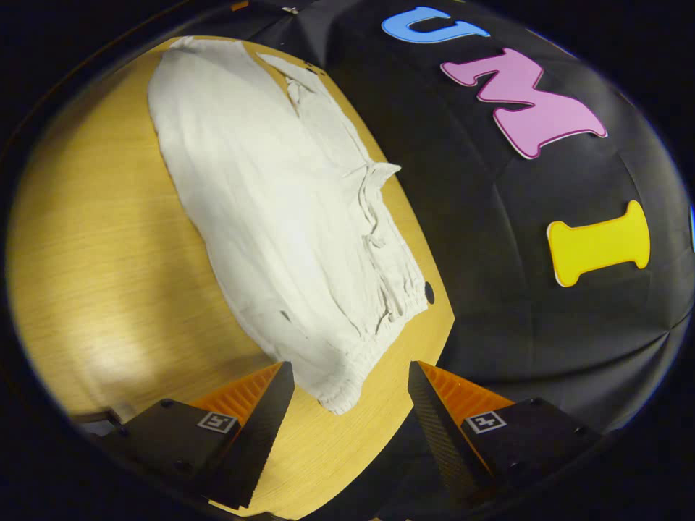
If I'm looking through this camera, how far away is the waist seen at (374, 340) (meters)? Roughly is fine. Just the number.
0.24
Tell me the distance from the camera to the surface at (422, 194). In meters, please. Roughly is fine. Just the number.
0.55
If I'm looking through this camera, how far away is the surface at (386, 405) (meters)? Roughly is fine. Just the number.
0.23
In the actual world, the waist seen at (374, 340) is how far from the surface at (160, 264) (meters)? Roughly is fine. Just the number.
0.22
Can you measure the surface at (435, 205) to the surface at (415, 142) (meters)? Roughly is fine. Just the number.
0.19
